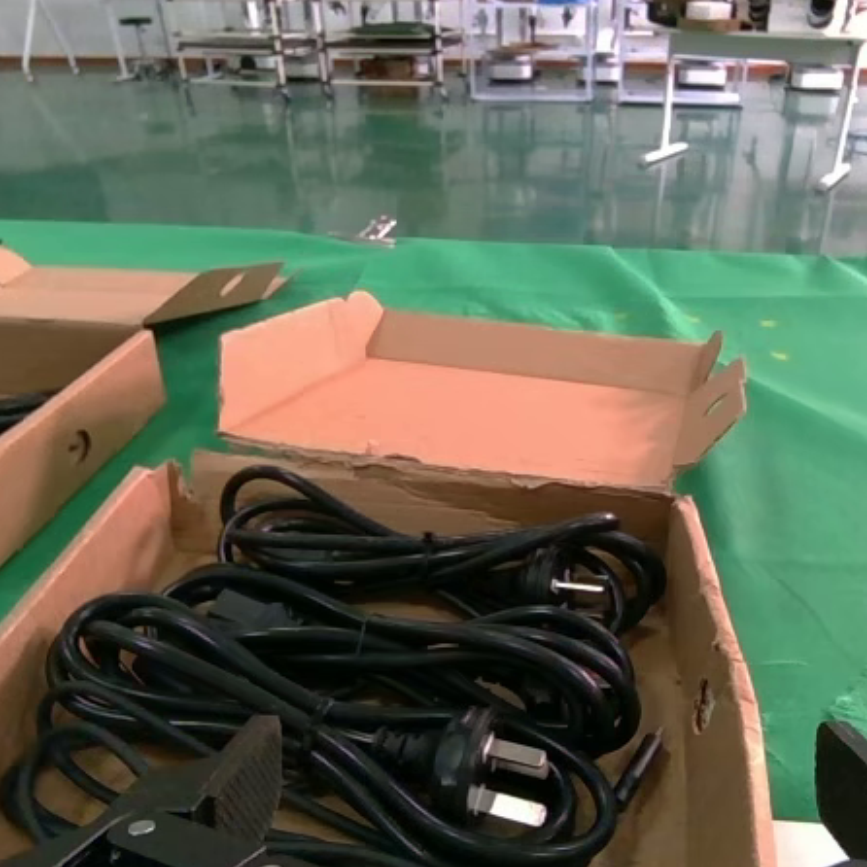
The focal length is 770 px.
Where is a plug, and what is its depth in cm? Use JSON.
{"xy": [453, 759], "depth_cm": 23.0}
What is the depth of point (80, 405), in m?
0.395
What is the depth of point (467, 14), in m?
4.477
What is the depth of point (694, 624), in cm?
27.4
